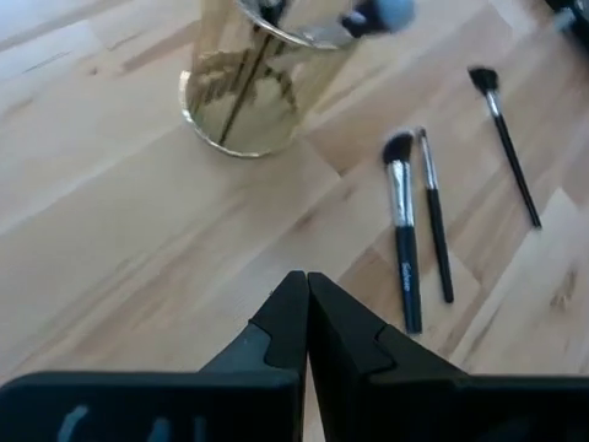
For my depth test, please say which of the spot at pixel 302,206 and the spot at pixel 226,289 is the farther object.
the spot at pixel 302,206
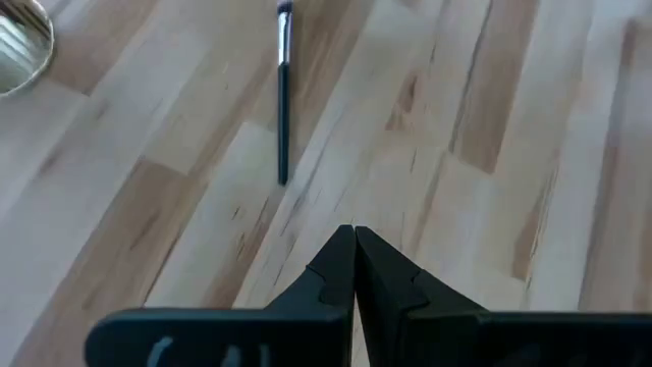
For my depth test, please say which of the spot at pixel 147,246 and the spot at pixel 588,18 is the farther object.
the spot at pixel 588,18
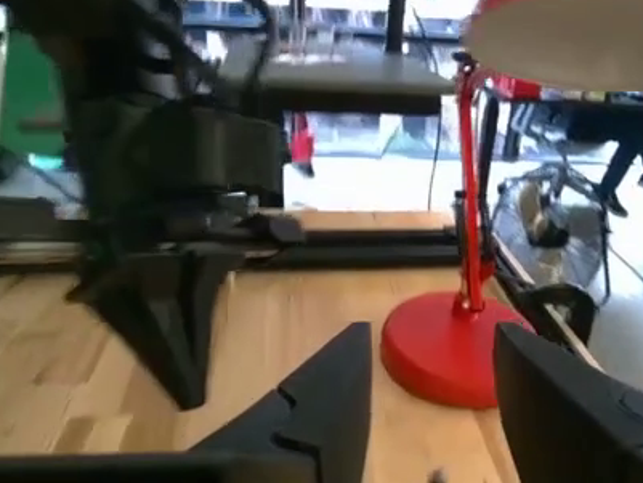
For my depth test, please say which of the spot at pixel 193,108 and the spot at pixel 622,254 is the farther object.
the spot at pixel 622,254
